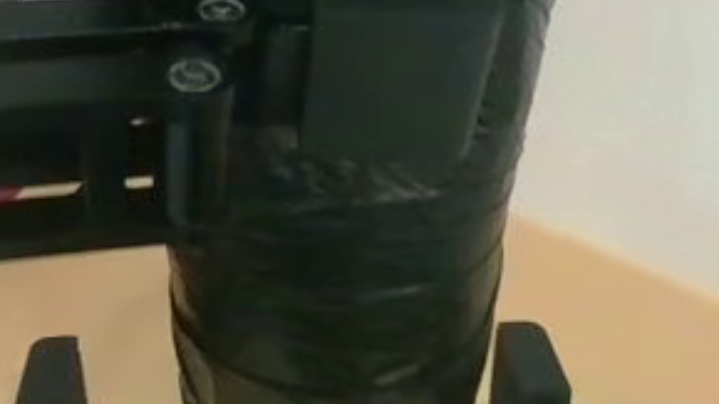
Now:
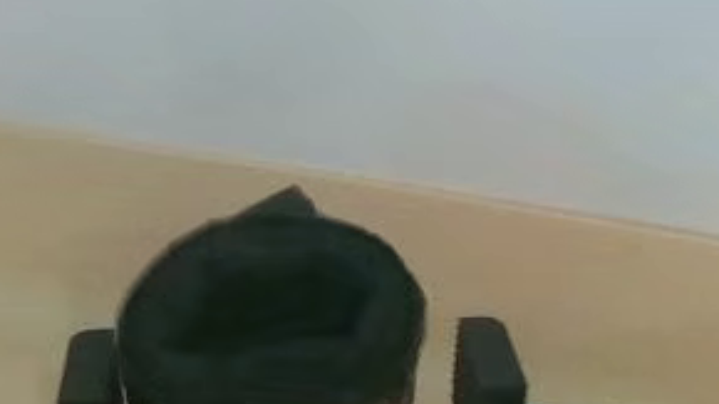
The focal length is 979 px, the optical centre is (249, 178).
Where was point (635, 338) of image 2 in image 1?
out of view
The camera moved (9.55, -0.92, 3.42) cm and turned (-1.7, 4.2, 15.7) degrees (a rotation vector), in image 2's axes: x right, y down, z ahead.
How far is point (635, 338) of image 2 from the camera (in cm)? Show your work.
In image 1: out of view, so can't triangulate
Depth ≈ 30.1 cm
